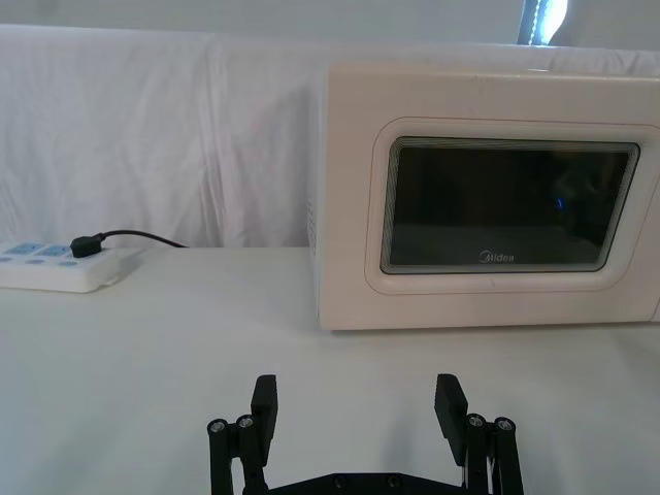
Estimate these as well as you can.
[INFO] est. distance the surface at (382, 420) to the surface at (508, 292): 7in.
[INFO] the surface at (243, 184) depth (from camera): 26in.
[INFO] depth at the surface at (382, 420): 12in.
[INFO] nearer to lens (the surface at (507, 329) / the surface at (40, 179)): The surface at (507, 329).
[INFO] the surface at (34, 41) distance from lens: 22in.
